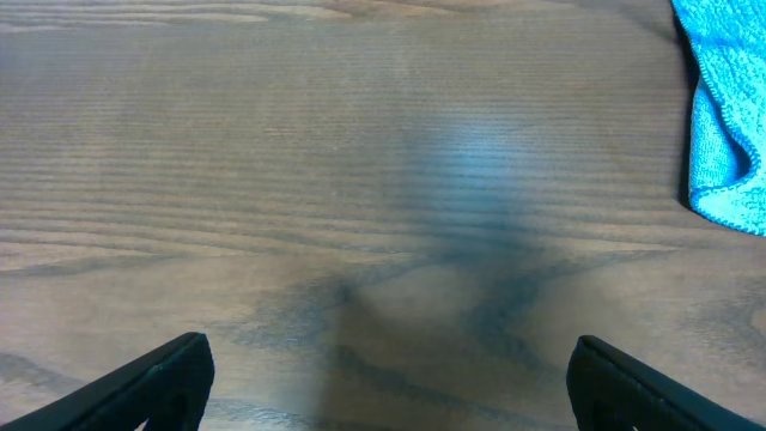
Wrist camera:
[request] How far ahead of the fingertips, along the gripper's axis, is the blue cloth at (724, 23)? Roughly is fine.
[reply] about 20 centimetres
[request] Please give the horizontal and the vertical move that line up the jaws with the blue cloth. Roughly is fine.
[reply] right by 22 centimetres, then up by 7 centimetres
